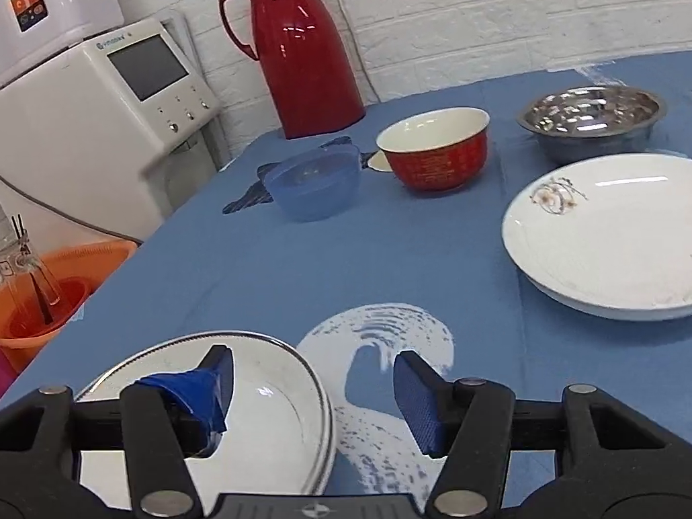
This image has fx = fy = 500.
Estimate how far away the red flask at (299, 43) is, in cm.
77.6
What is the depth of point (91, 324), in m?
0.444
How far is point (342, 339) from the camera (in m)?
0.315
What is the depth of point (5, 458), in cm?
5.6
